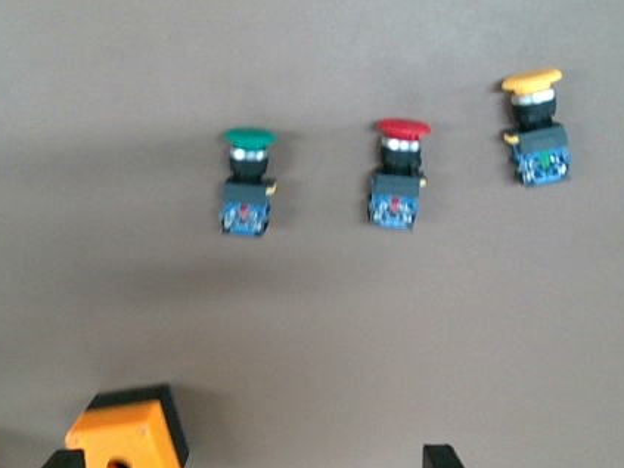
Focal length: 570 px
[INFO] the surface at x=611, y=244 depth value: 450 mm
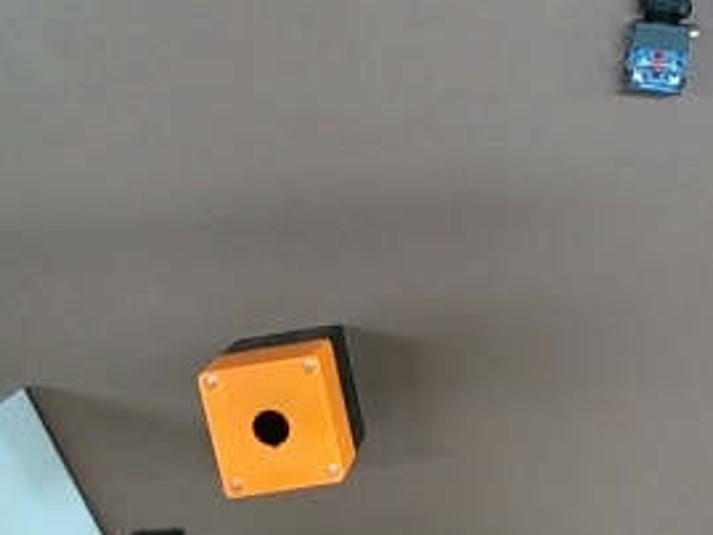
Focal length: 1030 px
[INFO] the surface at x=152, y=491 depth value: 714 mm
